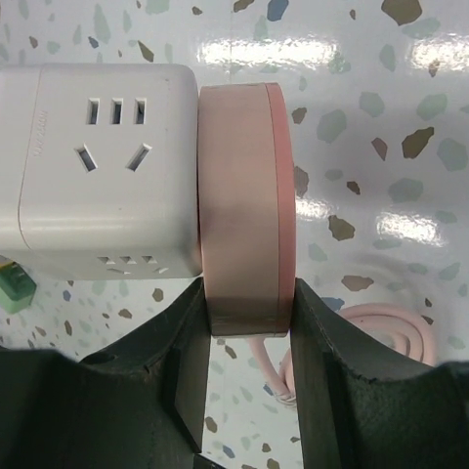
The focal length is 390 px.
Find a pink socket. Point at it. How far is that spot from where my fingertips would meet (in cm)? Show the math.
Where the fingertips would meet: pixel (251, 286), depth: about 14.9 cm
Pink socket: pixel (243, 137), depth: about 11.3 cm
Ahead = object depth - fingertip depth = 11.3 - 14.9 = -3.6 cm
Right of the fingertips: about -0.2 cm
Down from the fingertips: about -4.8 cm
Distance = sqrt(ahead^2 + right^2 + down^2) = sqrt((-3.6)^2 + (-0.2)^2 + (-4.8)^2) = 6.0 cm
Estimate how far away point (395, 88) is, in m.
0.210
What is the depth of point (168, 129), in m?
0.104
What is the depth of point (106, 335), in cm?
41.3
